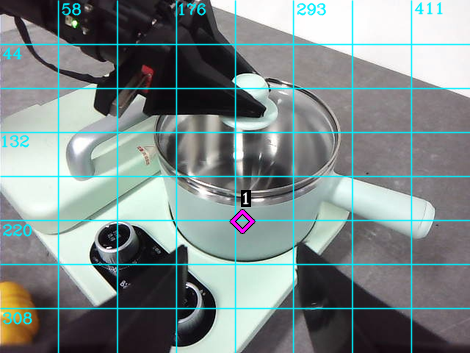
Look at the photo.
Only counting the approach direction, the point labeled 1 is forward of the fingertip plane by 11.6 cm.
